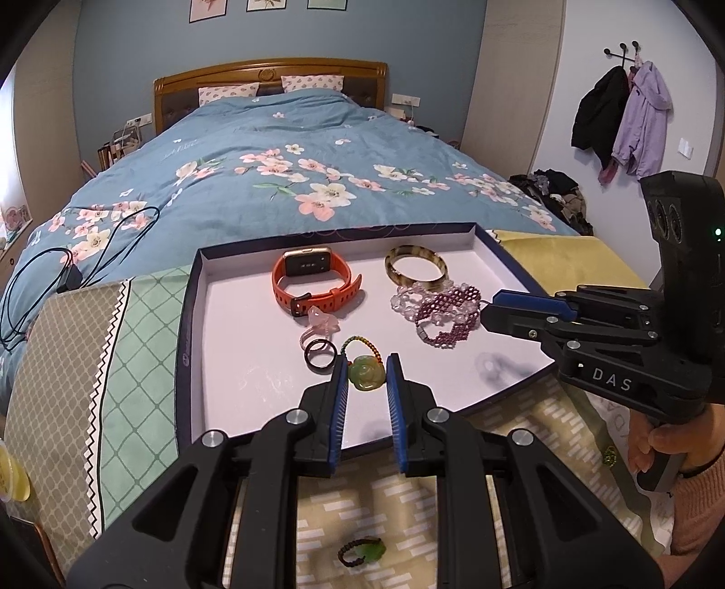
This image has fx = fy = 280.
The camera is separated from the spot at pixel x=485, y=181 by 82.8 cm.
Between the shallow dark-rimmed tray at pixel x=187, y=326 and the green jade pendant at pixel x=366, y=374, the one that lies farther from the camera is the shallow dark-rimmed tray.
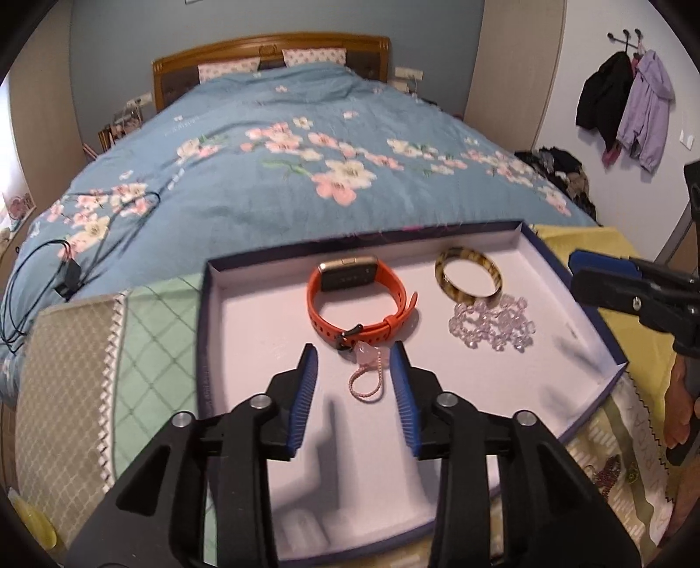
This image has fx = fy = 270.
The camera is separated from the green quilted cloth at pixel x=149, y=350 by 14.5 cm.
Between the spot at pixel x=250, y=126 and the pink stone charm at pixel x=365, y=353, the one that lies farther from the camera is the spot at pixel x=250, y=126.
